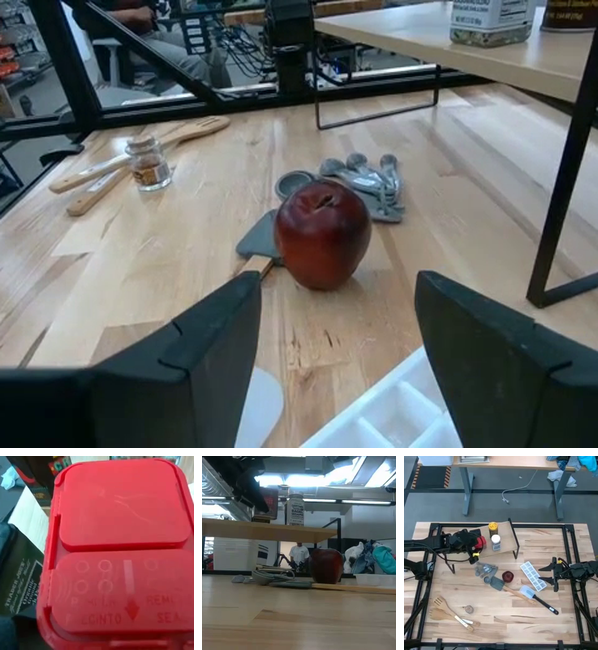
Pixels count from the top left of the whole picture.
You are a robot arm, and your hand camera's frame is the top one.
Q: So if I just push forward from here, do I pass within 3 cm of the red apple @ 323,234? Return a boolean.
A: False
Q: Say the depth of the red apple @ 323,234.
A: 25.8 cm
